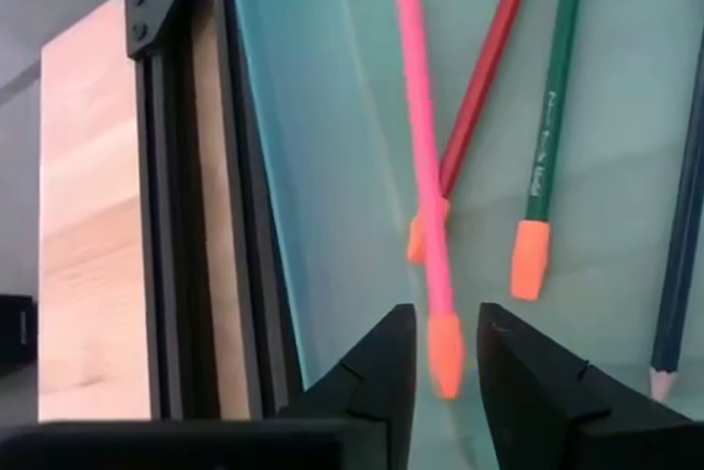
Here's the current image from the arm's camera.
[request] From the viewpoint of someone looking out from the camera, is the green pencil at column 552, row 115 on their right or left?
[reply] right
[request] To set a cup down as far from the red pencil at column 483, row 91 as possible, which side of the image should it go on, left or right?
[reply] left
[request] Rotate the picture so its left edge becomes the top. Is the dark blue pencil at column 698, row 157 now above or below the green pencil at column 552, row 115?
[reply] below
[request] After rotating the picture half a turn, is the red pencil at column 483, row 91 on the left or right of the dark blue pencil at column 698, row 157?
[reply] right
